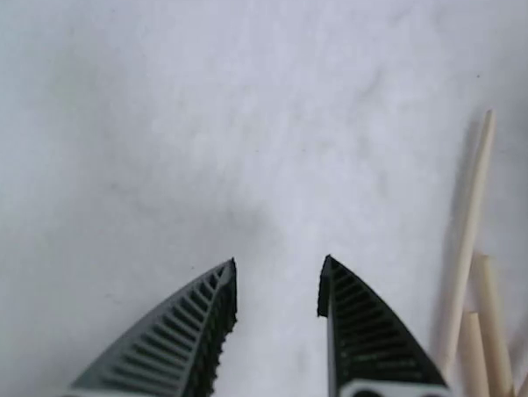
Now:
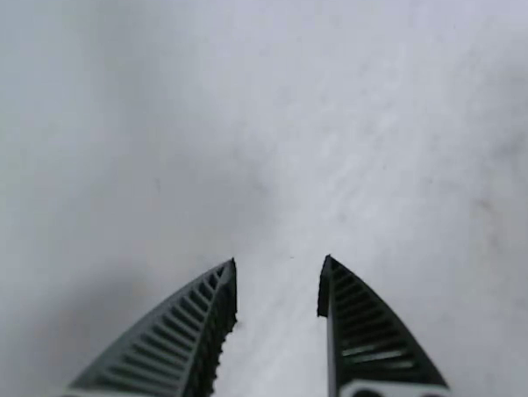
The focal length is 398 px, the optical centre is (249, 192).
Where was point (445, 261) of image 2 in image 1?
[344, 227]
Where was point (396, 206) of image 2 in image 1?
[283, 190]
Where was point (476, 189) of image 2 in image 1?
[353, 148]
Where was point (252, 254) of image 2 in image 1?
[160, 281]
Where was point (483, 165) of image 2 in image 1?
[353, 123]
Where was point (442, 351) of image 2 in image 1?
hidden
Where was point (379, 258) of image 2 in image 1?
[281, 245]
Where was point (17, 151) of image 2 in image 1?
out of view
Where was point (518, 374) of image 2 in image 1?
[454, 316]
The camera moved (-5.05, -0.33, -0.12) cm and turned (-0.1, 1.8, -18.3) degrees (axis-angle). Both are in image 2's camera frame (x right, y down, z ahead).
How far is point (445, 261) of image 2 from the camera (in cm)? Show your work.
In image 1: (344, 227)
Lens distortion: small
With the camera's turn undone = (344, 227) rotated by (0.1, -1.8, 18.3) degrees = (316, 252)
Parallax in x = 316 - 445 = -129 px
Pixels from centre = 316 - 249 = 67 px
Depth = (focal length * move right - pixels from centre * move ahead) / parallax = (398 * (-5.05) - 67 * (-0.12)) / (-129) = (-2009.9 - (-8.04)) / (-129) = -2001.86 / (-129) = 15.5 cm
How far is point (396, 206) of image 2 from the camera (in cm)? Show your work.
In image 1: (283, 190)
Lens distortion: small
With the camera's turn undone = (283, 190) rotated by (0.1, -1.8, 18.3) degrees = (270, 198)
Parallax in x = 270 - 396 = -126 px
Pixels from centre = 270 - 249 = 21 px
Depth = (focal length * move right - pixels from centre * move ahead) / parallax = (398 * (-5.05) - 21 * (-0.12)) / (-126) = (-2009.9 - (-2.52)) / (-126) = -2007.38 / (-126) = 15.9 cm
